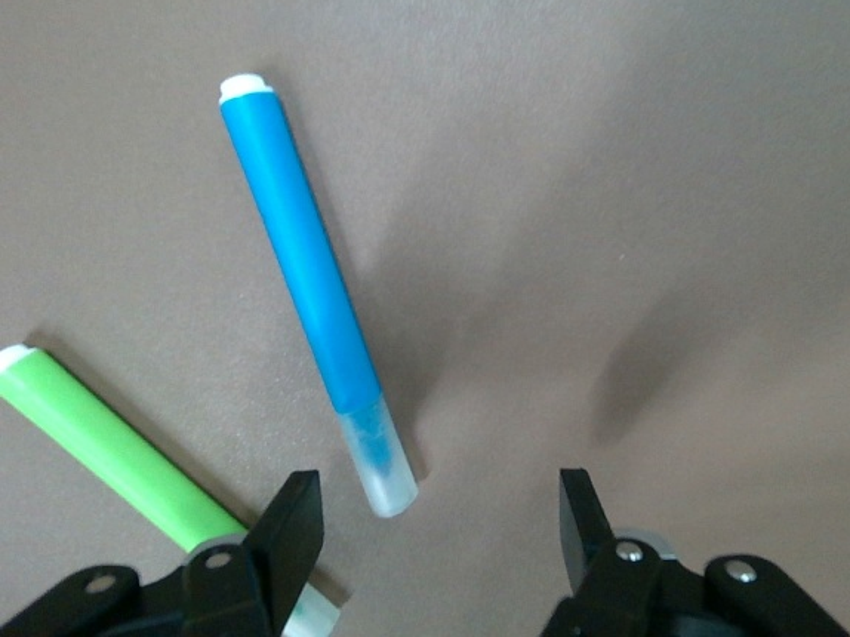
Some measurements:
Left/right direction to push the lime-green marker near (37,385) to the blue marker near (252,110): right.
For the lime-green marker near (37,385) versus the blue marker near (252,110) in the camera frame, the vertical direction is down.
